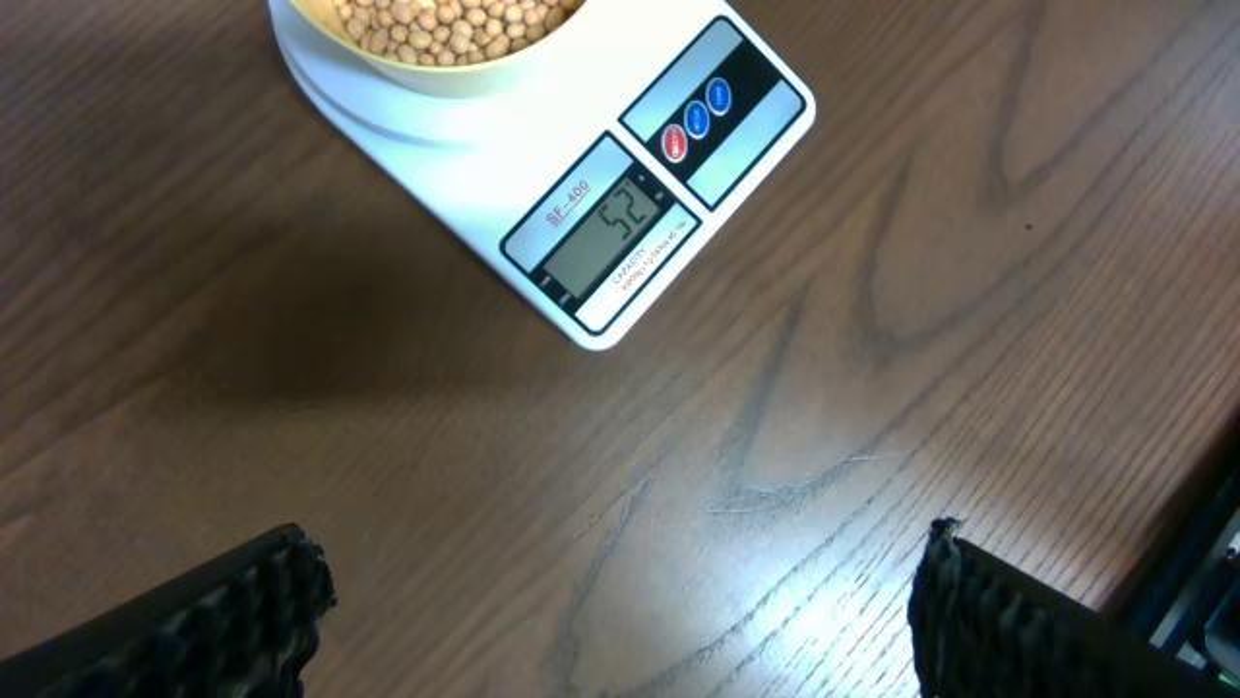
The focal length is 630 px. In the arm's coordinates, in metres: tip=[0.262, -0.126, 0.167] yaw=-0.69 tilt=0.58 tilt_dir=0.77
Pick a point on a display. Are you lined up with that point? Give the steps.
Display: at (609, 231)
Going straight down, the gripper lands at: (592, 478)
Gap right in the image ≈ 0.005 m
Gap up in the image ≈ 0.103 m
Image right, in the arm's axes = (cos(yaw), sin(yaw)) = (cos(-0.69), sin(-0.69)) = (0.771, -0.637)
Image up, in the arm's axes = (-sin(yaw), cos(yaw)) = (0.637, 0.771)
Move = gap right × image right + gap up × image up = 0.005 × (0.771, -0.637) + 0.103 × (0.637, 0.771) = (0.069, 0.076) m
Goal = tip + move = (0.262, -0.126) + (0.069, 0.076) = (0.331, -0.050) m
Distance to move = √(0.069² + 0.076²) = 0.103 m
Lined up (within 0.02 m)? 0.103 ≥ 0.02, so no
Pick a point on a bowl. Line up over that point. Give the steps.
Bowl: at (485, 78)
Going straight down, the gripper lands at: (592, 478)
Gap right in the image ≈ -0.042 m
Gap up in the image ≈ 0.143 m
Image right, in the arm's axes = (cos(yaw), sin(yaw)) = (cos(-0.69), sin(-0.69)) = (0.771, -0.637)
Image up, in the arm's axes = (-sin(yaw), cos(yaw)) = (0.637, 0.771)
Move = gap right × image right + gap up × image up = -0.042 × (0.771, -0.637) + 0.143 × (0.637, 0.771) = (0.059, 0.137) m
Goal = tip + move = (0.262, -0.126) + (0.059, 0.137) = (0.321, 0.011) m
Distance to move = √(0.059² + 0.137²) = 0.149 m
Lined up before the move (within 0.02 m)? 0.149 ≥ 0.02, so no
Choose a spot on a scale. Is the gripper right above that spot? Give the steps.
Scale: at (588, 171)
Going straight down, the gripper lands at: (592, 478)
Gap right in the image ≈ -0.005 m
Gap up in the image ≈ 0.127 m
Image right, in the arm's axes = (cos(yaw), sin(yaw)) = (cos(-0.69), sin(-0.69)) = (0.771, -0.637)
Image up, in the arm's axes = (-sin(yaw), cos(yaw)) = (0.637, 0.771)
Move = gap right × image right + gap up × image up = -0.005 × (0.771, -0.637) + 0.127 × (0.637, 0.771) = (0.077, 0.101) m
Goal = tip + move = (0.262, -0.126) + (0.077, 0.101) = (0.339, -0.025) m
Distance to move = √(0.077² + 0.101²) = 0.127 m
Lined up (within 0.02 m)? 0.127 ≥ 0.02, so no
